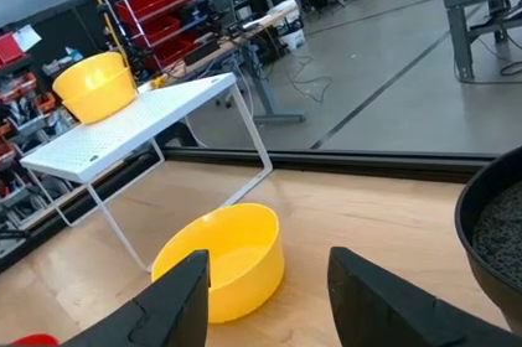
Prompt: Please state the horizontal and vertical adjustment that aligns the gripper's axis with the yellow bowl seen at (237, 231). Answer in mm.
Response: left 1 millimeter; down 112 millimeters

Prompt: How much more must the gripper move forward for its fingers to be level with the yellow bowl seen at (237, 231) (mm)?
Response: 256 millimeters

